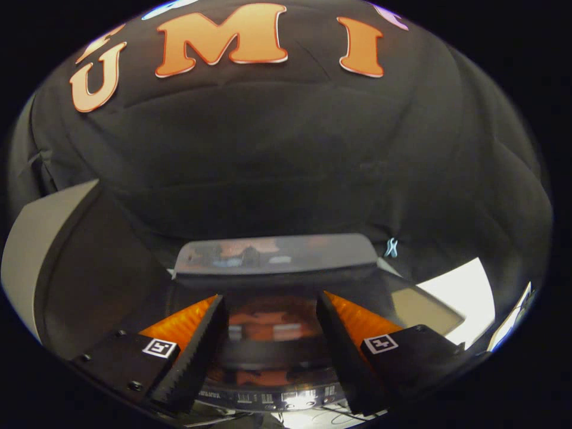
straight-line distance the black cloth wall at pixel <270, 161> to pixel <159, 191> ... 431 mm.
Euclidean pixel <161, 155>–pixel <155, 193> ... 185 mm.
pixel <208, 157> / pixel <219, 170> distance ... 66 mm.
depth reading for pixel <404, 129> ... 561 mm.
3D dist pixel <404, 129> to pixel <187, 217> ... 961 mm.
